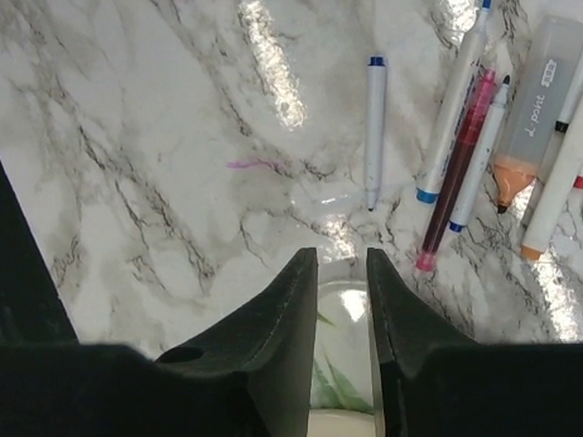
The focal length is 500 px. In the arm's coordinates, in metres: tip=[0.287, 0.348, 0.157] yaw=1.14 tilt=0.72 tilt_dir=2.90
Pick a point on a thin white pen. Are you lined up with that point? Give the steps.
Thin white pen: at (477, 167)
Spot straight below the gripper: (388, 189)
Error right in the picture ≈ 0.048 m
Error up in the picture ≈ 0.015 m
Picture right, in the arm's axes = (cos(yaw), sin(yaw)) = (cos(1.14), sin(1.14)) = (0.418, 0.909)
Picture up, in the arm's axes = (-sin(yaw), cos(yaw)) = (-0.909, 0.418)
Move = error right · picture right + error up · picture up = 0.048 · (0.418, 0.909) + 0.015 · (-0.909, 0.418) = (0.006, 0.050) m
Target = tip + move = (0.287, 0.348) + (0.006, 0.050) = (0.293, 0.398) m
Distance to move = √(0.006² + 0.050²) = 0.050 m
Lined up (within 0.02 m)? 0.050 ≥ 0.02, so no
